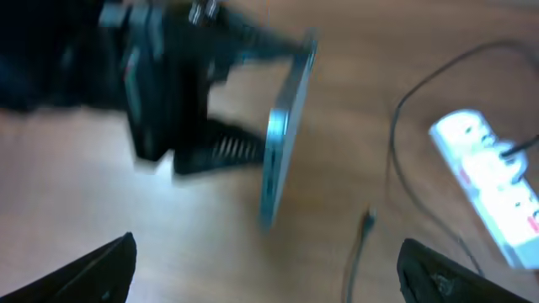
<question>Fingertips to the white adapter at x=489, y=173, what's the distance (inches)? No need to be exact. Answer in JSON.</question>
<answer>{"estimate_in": 14}</answer>
